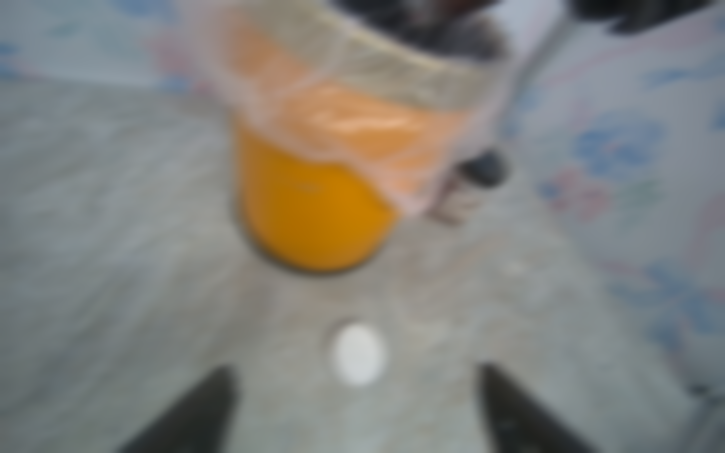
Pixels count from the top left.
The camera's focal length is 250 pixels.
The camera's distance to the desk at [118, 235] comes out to 28.7 cm.
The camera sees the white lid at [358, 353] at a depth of 29.2 cm.
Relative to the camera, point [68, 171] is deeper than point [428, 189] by 5.9 cm.
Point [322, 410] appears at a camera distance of 26.6 cm.
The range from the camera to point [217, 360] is 25.9 cm.
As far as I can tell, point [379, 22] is 29.0 cm from the camera.
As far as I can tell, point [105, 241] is 28.0 cm from the camera.
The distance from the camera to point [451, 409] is 30.8 cm.
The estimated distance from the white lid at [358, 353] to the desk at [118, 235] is 30.1 cm.
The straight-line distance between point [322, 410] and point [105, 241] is 29.4 cm.
